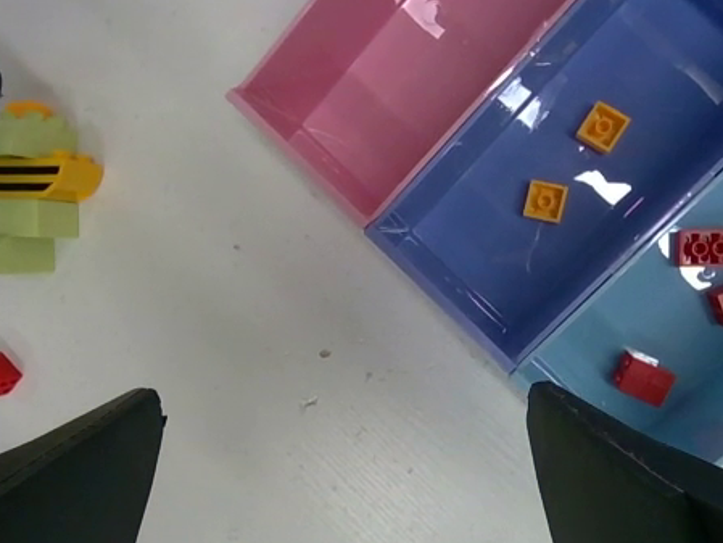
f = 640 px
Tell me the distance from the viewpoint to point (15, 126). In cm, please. Around 30.8 centimetres
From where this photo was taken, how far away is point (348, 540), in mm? Around 320 millimetres
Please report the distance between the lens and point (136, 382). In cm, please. Around 34.3 centimetres
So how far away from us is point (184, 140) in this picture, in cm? Around 33.0 centimetres
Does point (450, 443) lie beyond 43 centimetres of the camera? No
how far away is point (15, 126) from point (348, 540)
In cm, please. Around 26.2 centimetres
